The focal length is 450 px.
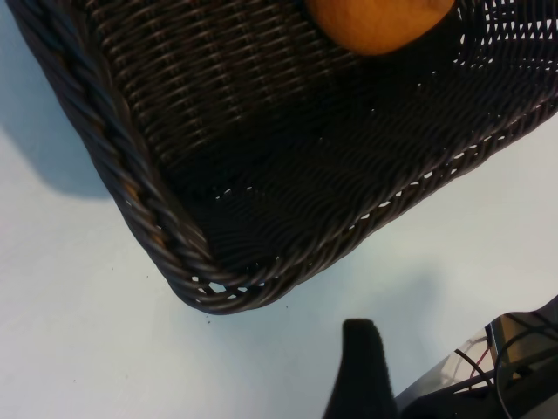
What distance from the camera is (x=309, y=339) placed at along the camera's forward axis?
271mm

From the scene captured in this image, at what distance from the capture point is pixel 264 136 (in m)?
0.219

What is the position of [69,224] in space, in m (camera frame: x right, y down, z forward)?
(-0.089, 0.011, 0.188)

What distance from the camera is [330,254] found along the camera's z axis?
174mm

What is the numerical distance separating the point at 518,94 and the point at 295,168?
107mm

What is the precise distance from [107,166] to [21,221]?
0.221 feet

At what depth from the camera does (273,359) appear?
260 millimetres

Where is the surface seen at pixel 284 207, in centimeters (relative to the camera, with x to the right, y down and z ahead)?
(0.0, 0.4, 19.2)

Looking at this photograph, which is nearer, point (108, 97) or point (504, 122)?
point (108, 97)

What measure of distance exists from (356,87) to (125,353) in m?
0.175

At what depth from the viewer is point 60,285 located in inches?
7.54

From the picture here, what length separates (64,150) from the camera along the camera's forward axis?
18.1cm

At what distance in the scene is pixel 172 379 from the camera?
0.751ft

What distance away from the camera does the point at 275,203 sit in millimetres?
198

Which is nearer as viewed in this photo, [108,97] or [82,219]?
[108,97]

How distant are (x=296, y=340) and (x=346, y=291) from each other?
4.2 centimetres

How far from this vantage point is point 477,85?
0.225m

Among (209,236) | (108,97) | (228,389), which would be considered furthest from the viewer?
(228,389)

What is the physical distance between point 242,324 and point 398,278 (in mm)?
114

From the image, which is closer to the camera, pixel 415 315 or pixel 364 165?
pixel 364 165

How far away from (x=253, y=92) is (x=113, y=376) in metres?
0.148

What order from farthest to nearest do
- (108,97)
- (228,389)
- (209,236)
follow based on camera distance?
1. (228,389)
2. (209,236)
3. (108,97)

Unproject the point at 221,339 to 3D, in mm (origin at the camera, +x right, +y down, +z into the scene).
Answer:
(-34, 75, 239)
